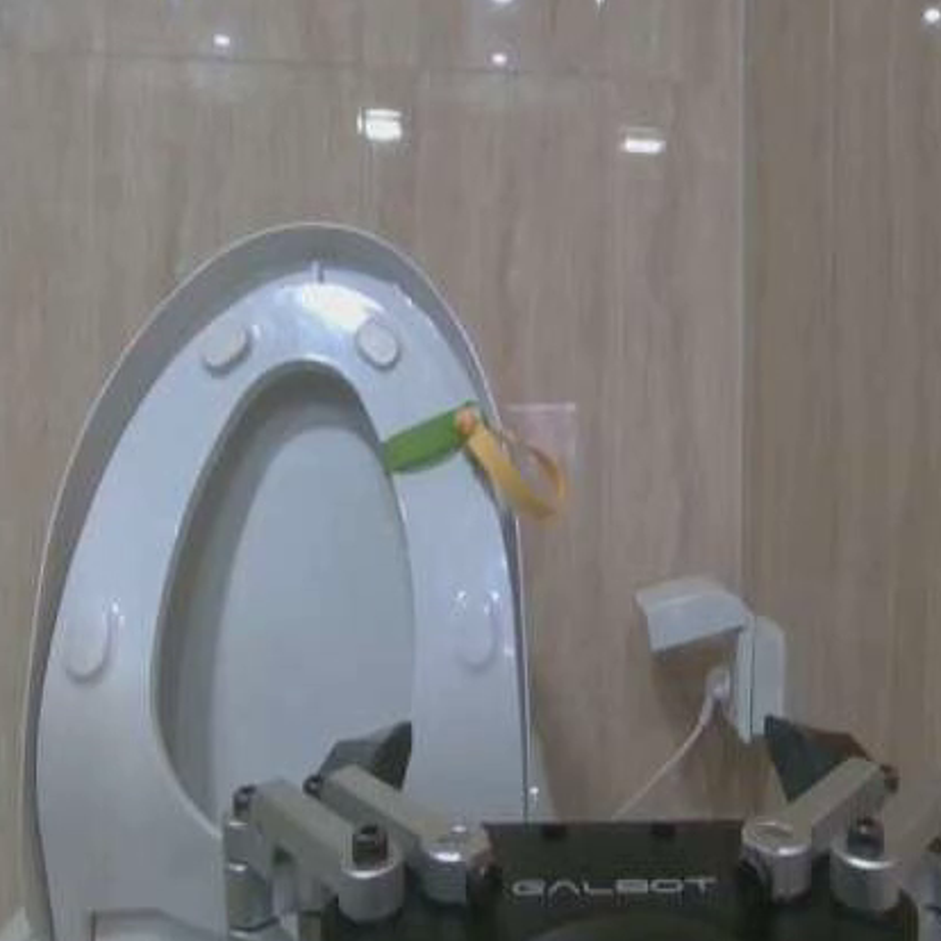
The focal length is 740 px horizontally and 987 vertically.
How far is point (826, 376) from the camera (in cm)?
72.0
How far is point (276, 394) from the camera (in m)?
0.635
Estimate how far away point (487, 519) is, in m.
0.597
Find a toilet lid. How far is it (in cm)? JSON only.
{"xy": [255, 598], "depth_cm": 63.2}
